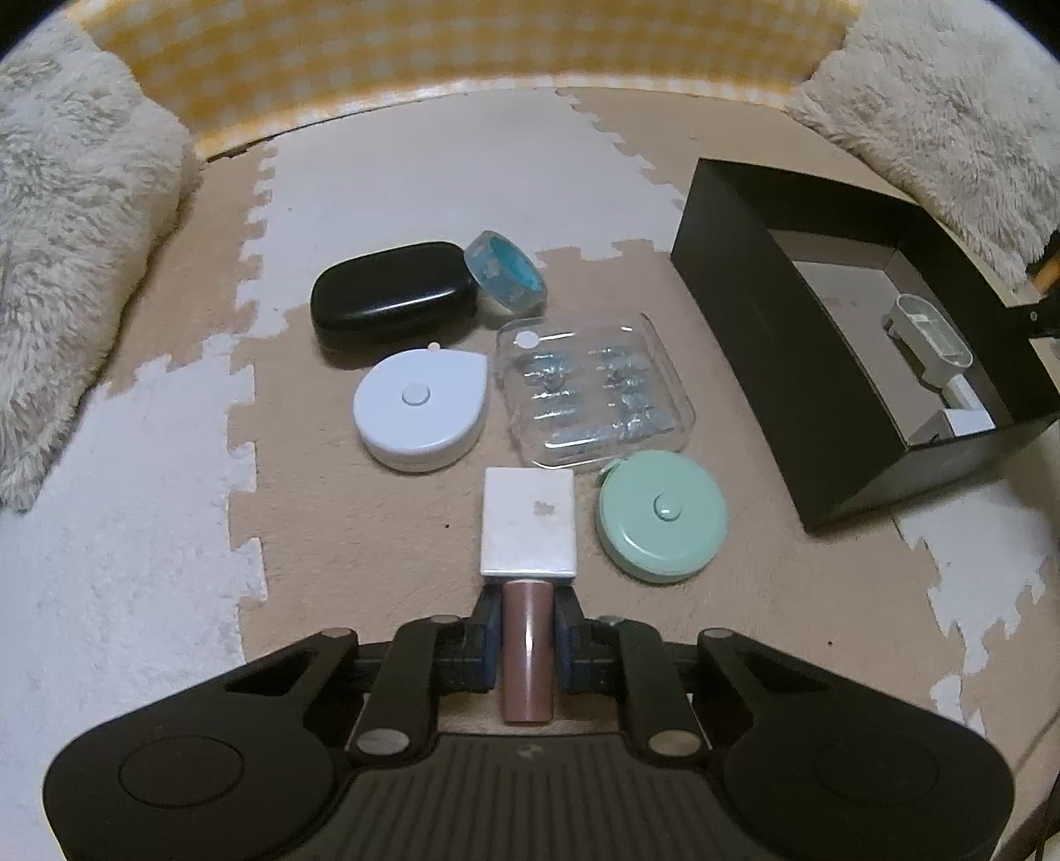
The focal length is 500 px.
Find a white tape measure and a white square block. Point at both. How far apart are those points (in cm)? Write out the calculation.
White tape measure: at (421, 411), depth ≈ 18.5 cm
White square block: at (527, 524), depth ≈ 15.5 cm
Gap across the image ≈ 5.7 cm
Depth gap = 18.5 - 15.5 = 3.0 cm
Straight-line distance = √(gap across the image² + depth gap²) = √(5.7² + 3.0²) = 6.4 cm
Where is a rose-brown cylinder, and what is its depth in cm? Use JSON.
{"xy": [527, 656], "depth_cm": 13.5}
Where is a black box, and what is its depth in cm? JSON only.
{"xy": [749, 265], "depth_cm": 18.6}
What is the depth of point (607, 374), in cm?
21.4
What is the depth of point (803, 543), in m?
0.184
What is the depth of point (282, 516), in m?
0.180
